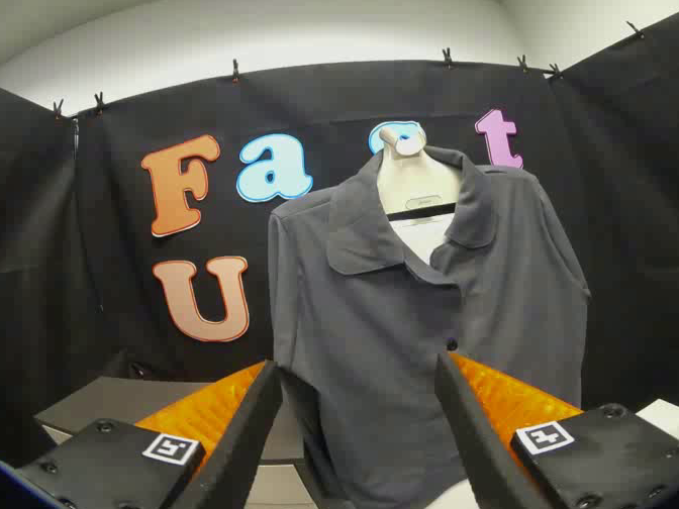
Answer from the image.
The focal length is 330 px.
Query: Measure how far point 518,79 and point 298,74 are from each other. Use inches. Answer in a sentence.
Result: The real-world distance between point 518,79 and point 298,74 is approximately 41.3 in.
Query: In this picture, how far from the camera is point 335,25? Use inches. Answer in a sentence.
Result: The depth of point 335,25 is 46.0 in.
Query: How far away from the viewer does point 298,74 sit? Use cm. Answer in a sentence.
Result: In camera coordinates, point 298,74 has a depth of 103.4 cm.
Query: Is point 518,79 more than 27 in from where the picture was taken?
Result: yes
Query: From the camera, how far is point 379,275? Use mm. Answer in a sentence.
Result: The camera is separated from point 379,275 by 400 mm.
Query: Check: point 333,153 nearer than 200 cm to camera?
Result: yes
